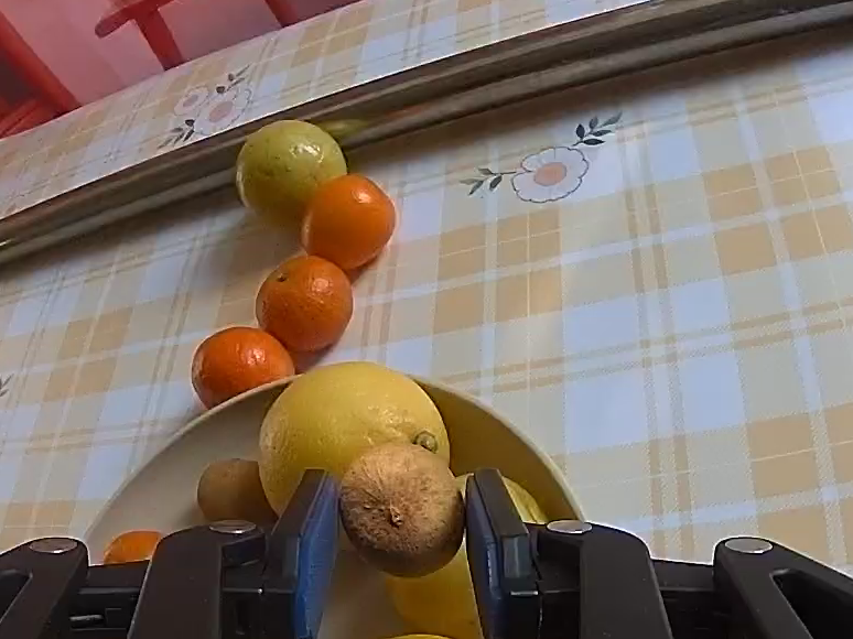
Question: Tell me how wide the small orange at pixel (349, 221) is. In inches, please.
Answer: ~1.3in

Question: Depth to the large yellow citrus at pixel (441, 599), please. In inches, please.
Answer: ~7.8in

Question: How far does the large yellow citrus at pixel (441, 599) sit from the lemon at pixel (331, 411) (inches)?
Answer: ~2.3in

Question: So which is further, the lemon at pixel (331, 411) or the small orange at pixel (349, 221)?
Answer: The small orange

